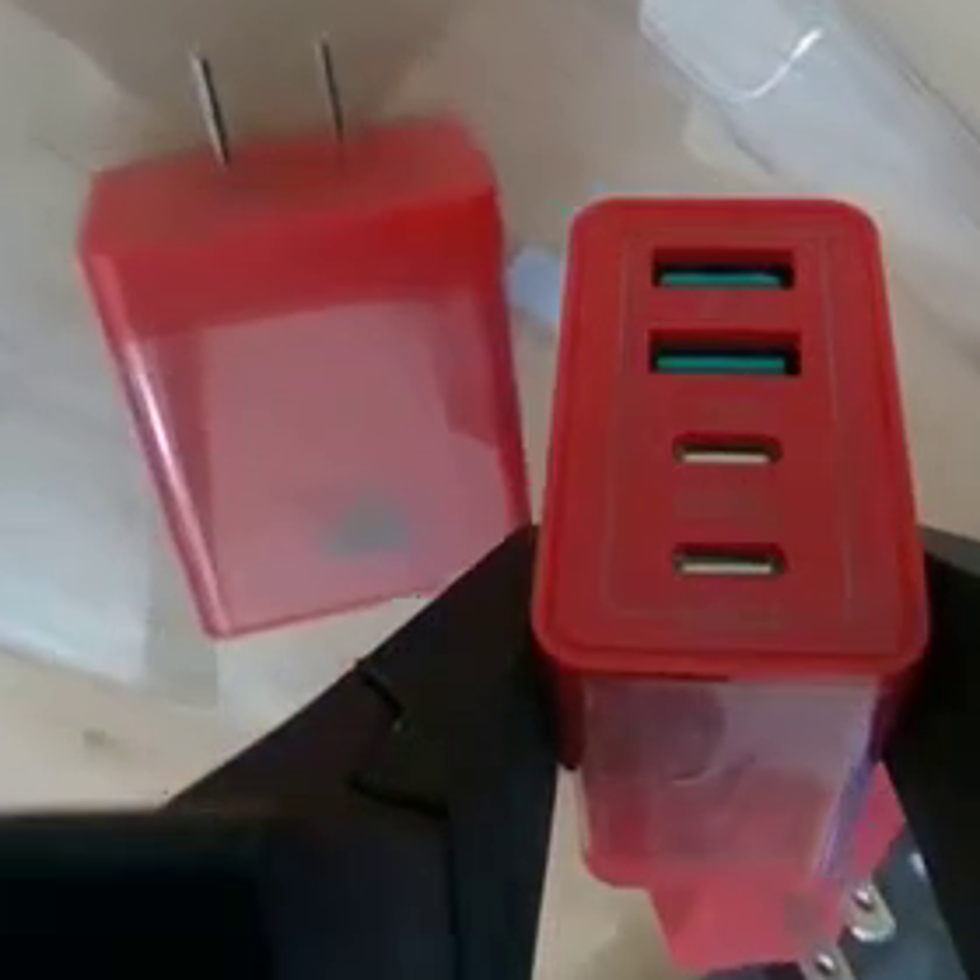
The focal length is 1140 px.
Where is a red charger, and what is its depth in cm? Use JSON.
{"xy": [722, 509], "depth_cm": 8.4}
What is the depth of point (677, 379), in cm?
9.1
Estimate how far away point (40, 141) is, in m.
0.14
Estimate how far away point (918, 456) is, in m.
0.21
